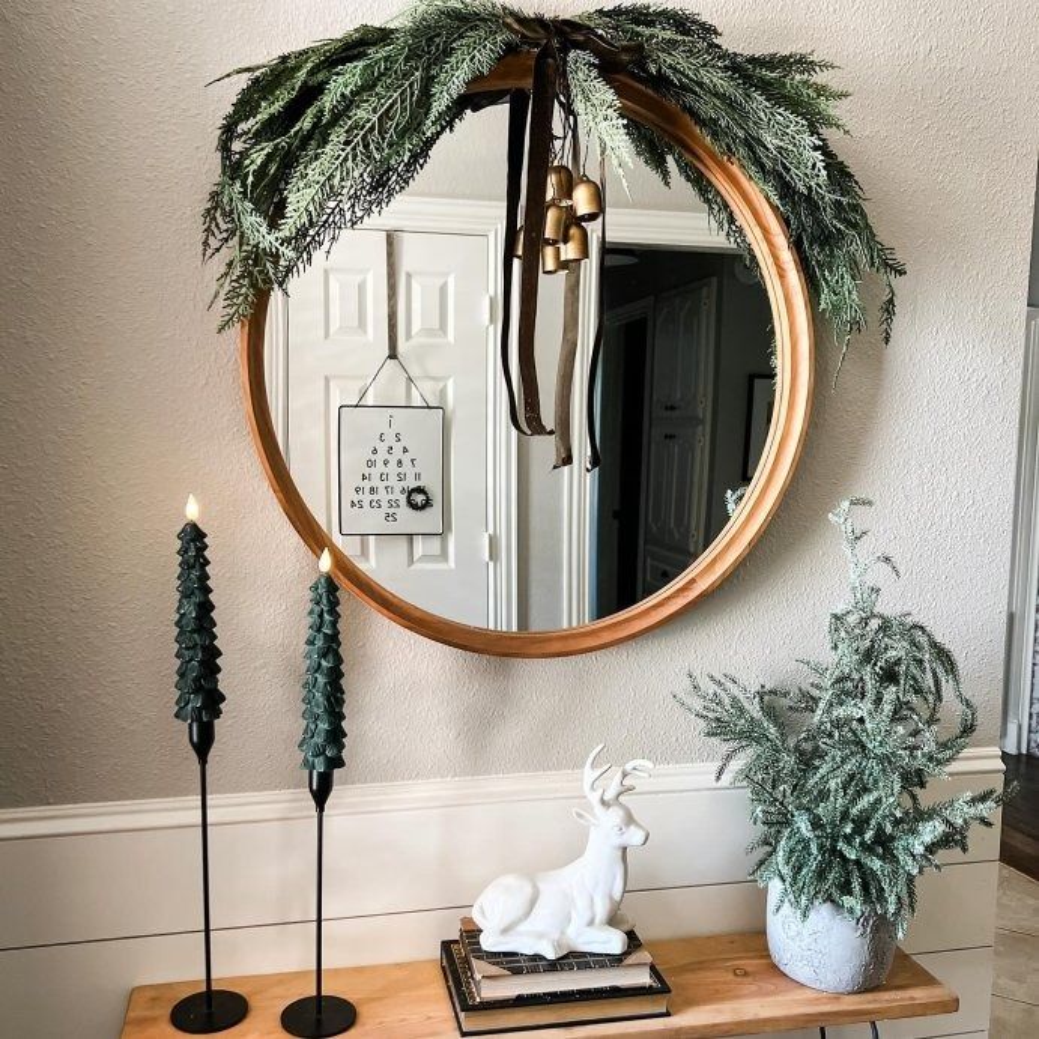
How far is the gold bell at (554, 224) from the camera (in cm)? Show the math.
Edge pixels: (558, 204), (554, 244)
Real size ≈ 4.8 cm
Size in the image = √((558 − 554)² + (244 − 204)²) = 40 px
Focal length ≈ 1090 px
Depth = focal length × real size ÷ size in the image = 1090 × 4.8 ÷ 40 = 130.8 cm
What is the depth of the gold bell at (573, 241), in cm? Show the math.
Edge pixels: (576, 223), (575, 263)
Real size ≈ 4.7 cm
Size in the image = √((576 − 575)² + (263 − 223)²) = 40 px
Depth = focal length × real size ÷ size in the image = 1090 × 4.7 ÷ 40 = 128.1 cm
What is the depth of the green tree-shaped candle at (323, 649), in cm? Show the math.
Edge pixels: (328, 554), (317, 772)
Real size ≈ 24.2 cm
Size in the image = √((328 − 317)² + (772 − 554)²) = 218 px
Depth = focal length × real size ÷ size in the image = 1090 × 24.2 ÷ 218 = 121.0 cm
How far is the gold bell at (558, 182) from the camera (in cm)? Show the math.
Edge pixels: (562, 164), (558, 204)
Real size ≈ 4.7 cm
Size in the image = √((562 − 558)² + (204 − 164)²) = 40 px
Depth = focal length × real size ÷ size in the image = 1090 × 4.7 ÷ 40 = 128.1 cm
